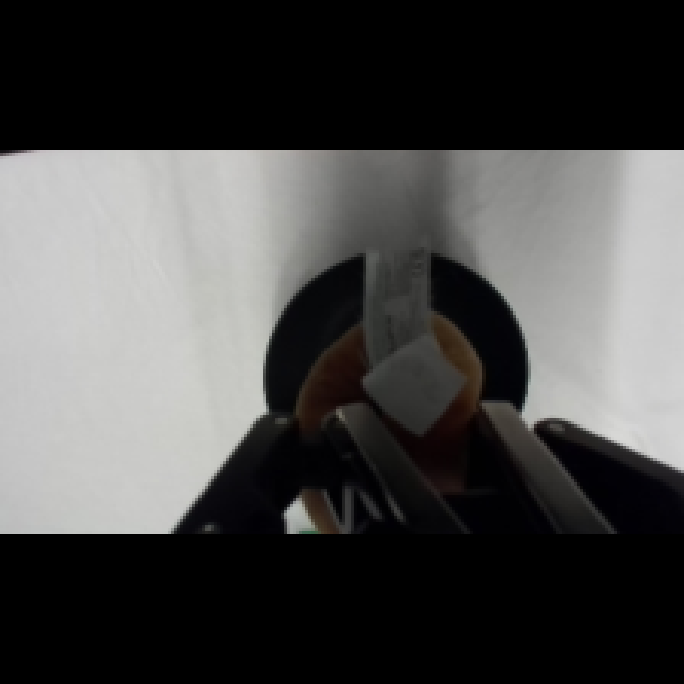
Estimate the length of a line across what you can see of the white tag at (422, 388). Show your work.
Physical size ~ 2.5 cm
Edge pixels: (391, 357), (445, 411)
Size in pixels = sqrt((445 - 391)**2 + (411 - 357)**2) = 76 px
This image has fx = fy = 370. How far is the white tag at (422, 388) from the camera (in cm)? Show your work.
Distance = focal length * physical size / size in pixels = 370 * 2.5 / 76 = 12.2 cm
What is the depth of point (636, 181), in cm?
26.0
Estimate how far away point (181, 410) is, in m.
0.317
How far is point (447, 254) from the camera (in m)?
0.278
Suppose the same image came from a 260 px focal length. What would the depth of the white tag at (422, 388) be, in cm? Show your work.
Distance = focal length * physical size / size in pixels = 260 * 2.5 / 76 = 8.6 cm
